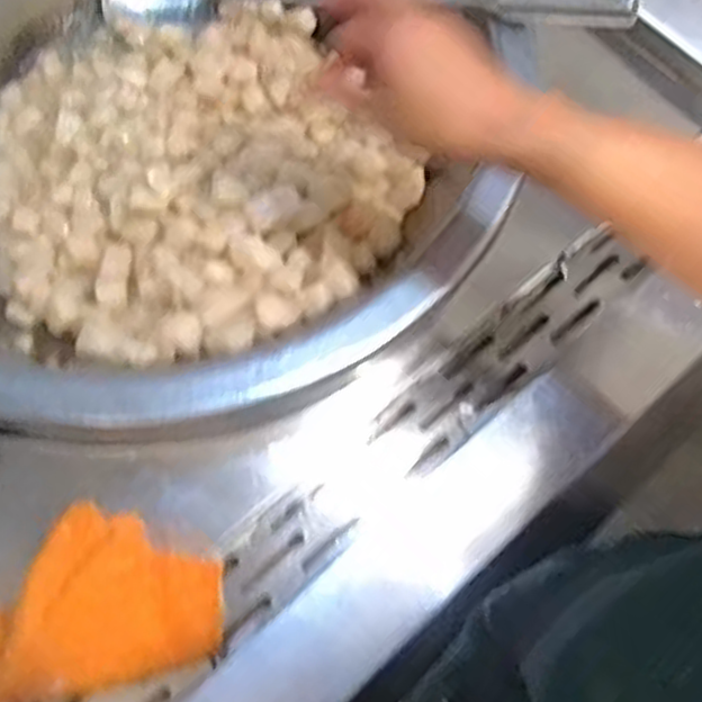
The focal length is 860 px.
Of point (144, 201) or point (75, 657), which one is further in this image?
point (144, 201)

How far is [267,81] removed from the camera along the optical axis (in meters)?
0.77

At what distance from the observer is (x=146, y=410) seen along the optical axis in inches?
20.61

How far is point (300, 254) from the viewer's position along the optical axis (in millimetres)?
623

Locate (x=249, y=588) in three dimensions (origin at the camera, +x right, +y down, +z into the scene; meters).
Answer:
(-0.066, 0.152, 0.560)

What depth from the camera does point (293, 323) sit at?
0.61 meters

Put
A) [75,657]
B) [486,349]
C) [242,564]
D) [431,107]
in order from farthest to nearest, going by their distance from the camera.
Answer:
1. [486,349]
2. [242,564]
3. [75,657]
4. [431,107]

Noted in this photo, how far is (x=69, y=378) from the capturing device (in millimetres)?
523

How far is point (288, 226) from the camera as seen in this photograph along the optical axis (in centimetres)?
65.1

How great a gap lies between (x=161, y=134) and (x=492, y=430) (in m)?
0.38

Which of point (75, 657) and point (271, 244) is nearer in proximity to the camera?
point (75, 657)

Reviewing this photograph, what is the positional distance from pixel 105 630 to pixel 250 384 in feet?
0.55

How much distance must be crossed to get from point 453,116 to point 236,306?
230mm

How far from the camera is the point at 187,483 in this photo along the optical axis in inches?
22.54

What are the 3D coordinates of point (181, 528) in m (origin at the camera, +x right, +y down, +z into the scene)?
(-0.109, 0.113, 0.555)

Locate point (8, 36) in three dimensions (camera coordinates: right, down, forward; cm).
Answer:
(-31.1, -28.5, 75.0)

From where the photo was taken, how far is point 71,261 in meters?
0.67

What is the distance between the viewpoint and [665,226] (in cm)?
42.1

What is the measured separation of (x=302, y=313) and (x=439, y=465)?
0.14 meters

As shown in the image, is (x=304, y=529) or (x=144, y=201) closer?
(x=304, y=529)

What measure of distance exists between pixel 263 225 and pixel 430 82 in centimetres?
22.9

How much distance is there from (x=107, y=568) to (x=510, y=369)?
30.5cm

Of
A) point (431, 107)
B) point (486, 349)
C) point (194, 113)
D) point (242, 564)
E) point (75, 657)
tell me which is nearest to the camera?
point (431, 107)
